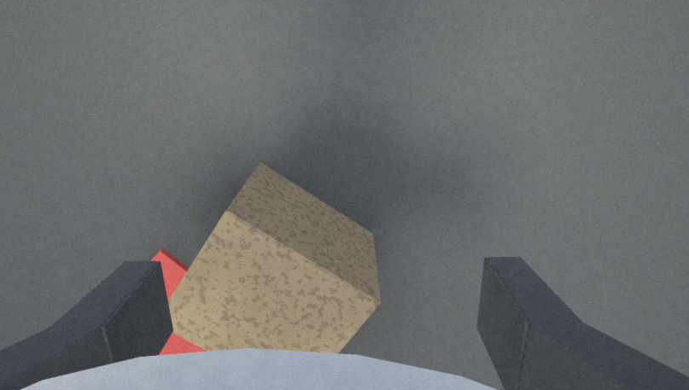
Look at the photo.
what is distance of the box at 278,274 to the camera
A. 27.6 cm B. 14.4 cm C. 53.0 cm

B

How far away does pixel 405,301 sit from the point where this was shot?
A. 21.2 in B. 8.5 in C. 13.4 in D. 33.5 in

B

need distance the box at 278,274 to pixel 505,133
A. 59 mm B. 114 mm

B

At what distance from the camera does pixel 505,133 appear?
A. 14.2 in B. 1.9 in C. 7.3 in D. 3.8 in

C

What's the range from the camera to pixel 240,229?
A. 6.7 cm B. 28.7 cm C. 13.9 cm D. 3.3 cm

C

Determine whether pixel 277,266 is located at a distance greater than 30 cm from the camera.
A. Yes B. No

B

